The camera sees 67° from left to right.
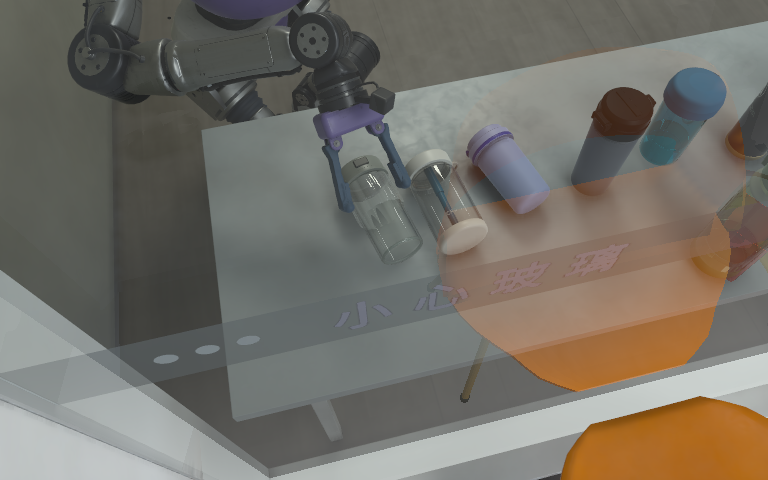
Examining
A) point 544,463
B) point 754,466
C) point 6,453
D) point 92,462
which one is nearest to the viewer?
point 6,453

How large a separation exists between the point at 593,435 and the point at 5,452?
0.955m

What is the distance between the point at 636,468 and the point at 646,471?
0.017 meters

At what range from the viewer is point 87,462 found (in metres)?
0.522

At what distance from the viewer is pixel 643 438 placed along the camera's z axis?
107.0 cm

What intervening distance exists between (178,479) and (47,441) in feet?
1.057

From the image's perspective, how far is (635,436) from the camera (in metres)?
1.072

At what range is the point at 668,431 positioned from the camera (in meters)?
1.075

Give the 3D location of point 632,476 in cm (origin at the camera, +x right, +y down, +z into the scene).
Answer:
(43.9, 41.8, 103.1)

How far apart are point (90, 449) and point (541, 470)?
3.673 feet

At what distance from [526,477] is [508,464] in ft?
0.160

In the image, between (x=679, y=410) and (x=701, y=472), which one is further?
(x=679, y=410)

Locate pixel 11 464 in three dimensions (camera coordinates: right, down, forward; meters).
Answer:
(-0.263, 0.159, 0.412)

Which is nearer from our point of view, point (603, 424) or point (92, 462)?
point (92, 462)

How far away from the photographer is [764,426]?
3.486 feet

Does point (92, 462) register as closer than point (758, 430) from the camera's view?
Yes

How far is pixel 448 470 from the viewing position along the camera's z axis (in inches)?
54.48

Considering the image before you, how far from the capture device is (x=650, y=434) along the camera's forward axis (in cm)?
107.3

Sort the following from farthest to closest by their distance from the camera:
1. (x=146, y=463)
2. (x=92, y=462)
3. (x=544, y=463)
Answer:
(x=544, y=463)
(x=146, y=463)
(x=92, y=462)

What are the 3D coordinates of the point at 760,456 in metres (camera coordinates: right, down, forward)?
(0.670, 0.385, 1.038)

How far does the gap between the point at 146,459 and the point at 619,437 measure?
823mm

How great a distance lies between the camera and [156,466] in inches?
26.97

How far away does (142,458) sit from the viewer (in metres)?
0.647
